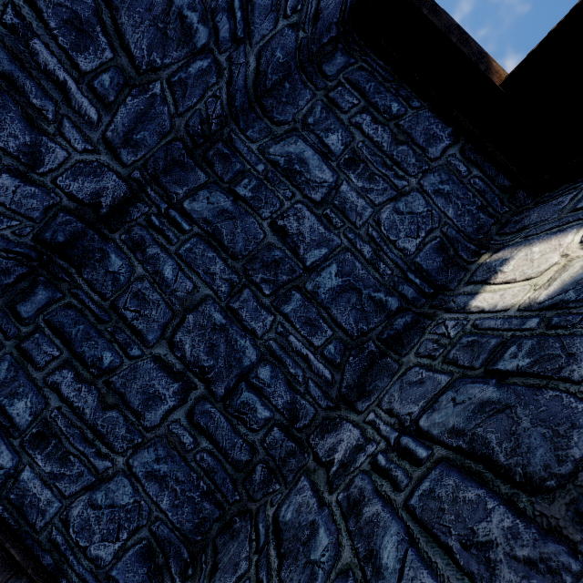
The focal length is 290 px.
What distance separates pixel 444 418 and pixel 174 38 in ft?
9.96

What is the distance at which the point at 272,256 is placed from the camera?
117 inches

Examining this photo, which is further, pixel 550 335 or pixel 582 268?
pixel 582 268

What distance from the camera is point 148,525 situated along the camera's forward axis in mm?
2512

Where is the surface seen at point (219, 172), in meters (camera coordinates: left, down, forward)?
(0.76, -1.24, 3.05)

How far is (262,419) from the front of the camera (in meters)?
2.72

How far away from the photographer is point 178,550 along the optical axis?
2.50m

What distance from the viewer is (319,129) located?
3.24 m

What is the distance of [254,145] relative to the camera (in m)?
3.14

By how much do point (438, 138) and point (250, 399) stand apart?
11.6ft

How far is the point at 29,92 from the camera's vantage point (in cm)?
167

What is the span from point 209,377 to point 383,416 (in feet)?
5.14

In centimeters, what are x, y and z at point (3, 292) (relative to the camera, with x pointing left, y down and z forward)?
(259, 1, 262)

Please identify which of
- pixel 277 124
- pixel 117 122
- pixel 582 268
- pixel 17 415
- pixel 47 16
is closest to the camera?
pixel 47 16

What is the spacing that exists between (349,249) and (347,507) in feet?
7.22

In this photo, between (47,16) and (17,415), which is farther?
(17,415)

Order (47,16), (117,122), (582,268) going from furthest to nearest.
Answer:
(117,122), (582,268), (47,16)

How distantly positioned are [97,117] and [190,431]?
8.58 feet

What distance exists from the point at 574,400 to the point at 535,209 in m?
2.66

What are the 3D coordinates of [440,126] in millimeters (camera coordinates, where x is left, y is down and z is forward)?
(-1732, -1923, 3391)

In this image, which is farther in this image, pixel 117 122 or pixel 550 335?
pixel 117 122

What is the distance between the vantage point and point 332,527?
163 cm

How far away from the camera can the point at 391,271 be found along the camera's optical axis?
3.06 meters
